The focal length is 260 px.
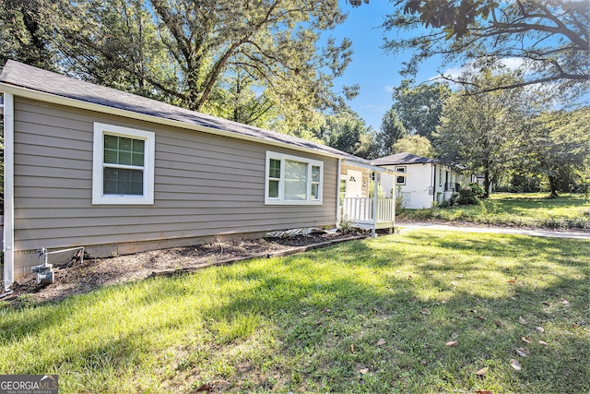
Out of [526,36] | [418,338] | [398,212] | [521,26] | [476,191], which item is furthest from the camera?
[476,191]

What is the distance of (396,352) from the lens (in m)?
2.22

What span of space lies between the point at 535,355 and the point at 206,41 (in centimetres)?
1478

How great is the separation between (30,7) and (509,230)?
64.9ft

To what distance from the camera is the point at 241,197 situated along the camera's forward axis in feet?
22.6

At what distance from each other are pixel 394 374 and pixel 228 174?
218 inches

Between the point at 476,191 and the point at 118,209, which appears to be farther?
the point at 476,191

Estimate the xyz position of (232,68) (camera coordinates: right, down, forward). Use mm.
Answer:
(-3742, -7706, 15688)

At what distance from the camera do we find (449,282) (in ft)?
13.1

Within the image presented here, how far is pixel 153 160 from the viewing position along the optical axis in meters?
5.25

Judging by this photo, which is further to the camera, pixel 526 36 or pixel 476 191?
pixel 476 191

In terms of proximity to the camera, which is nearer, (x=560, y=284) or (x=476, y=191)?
(x=560, y=284)

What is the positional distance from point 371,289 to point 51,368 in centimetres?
334

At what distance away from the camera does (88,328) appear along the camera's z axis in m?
2.46

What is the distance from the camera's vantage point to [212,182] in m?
6.27

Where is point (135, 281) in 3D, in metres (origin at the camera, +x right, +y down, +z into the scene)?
(-2.32, 1.23, 3.78)

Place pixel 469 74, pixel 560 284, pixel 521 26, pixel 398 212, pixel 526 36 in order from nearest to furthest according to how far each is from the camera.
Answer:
pixel 560 284 → pixel 521 26 → pixel 526 36 → pixel 469 74 → pixel 398 212

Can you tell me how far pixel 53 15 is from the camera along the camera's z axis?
9070 millimetres

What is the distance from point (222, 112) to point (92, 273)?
1432 cm

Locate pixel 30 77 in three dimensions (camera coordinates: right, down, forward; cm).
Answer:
(-455, -206, 449)

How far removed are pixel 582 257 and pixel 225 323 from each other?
777 centimetres

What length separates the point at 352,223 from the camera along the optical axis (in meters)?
9.24

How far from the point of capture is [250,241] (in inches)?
275
